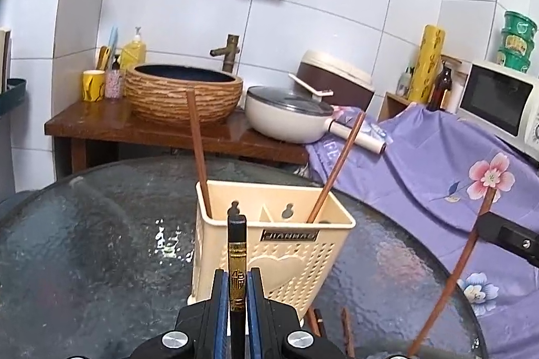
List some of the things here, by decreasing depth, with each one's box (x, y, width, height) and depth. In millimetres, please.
- yellow cup: [82, 70, 23, 32]; 1025 mm
- brown woven basin: [125, 64, 118, 60]; 853 mm
- beige plastic utensil holder: [192, 180, 163, 138]; 289 mm

